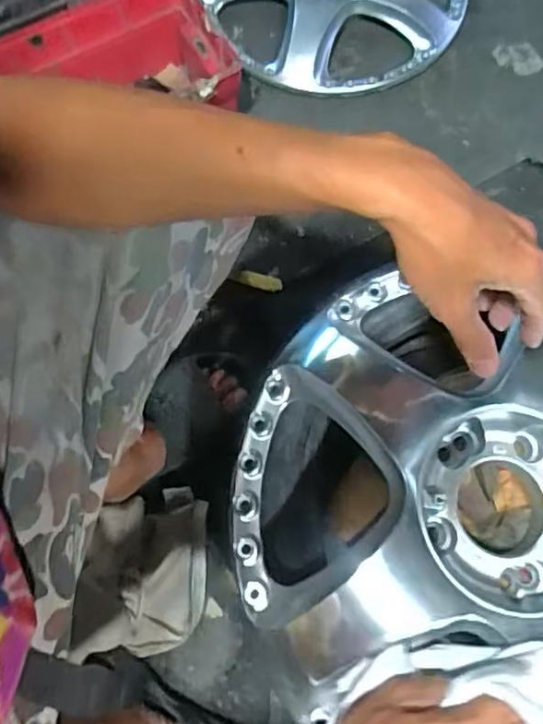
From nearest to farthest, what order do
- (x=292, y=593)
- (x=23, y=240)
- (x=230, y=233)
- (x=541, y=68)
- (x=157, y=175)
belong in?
(x=157, y=175) < (x=23, y=240) < (x=230, y=233) < (x=292, y=593) < (x=541, y=68)

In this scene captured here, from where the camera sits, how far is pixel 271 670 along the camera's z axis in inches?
28.20

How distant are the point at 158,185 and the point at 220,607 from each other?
0.562 metres

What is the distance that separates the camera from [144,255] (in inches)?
14.40

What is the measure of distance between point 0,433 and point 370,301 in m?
0.330

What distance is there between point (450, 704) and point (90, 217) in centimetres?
37.0

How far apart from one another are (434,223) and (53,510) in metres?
0.275

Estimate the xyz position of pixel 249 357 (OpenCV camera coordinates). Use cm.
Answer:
(-2.7, -1.4, 78.5)

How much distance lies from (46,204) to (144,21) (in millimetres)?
617

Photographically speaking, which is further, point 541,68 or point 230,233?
point 541,68

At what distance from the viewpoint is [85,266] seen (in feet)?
1.215

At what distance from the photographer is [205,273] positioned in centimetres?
42.7

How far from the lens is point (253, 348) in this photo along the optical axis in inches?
31.11

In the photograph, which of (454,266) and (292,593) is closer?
(454,266)

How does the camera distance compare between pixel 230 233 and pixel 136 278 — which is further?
pixel 230 233

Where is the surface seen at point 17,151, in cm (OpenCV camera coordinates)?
(-13.3, -11.2, 30.8)

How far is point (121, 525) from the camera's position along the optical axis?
0.693 m

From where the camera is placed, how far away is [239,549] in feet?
1.741

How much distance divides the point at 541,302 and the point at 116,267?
25.7 centimetres

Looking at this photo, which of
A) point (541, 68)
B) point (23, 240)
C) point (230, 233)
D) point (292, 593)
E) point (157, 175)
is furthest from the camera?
point (541, 68)

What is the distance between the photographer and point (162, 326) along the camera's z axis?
0.417 m

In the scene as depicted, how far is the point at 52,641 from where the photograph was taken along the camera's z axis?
0.396m

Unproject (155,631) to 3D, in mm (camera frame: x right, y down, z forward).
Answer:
(-125, 282, 734)
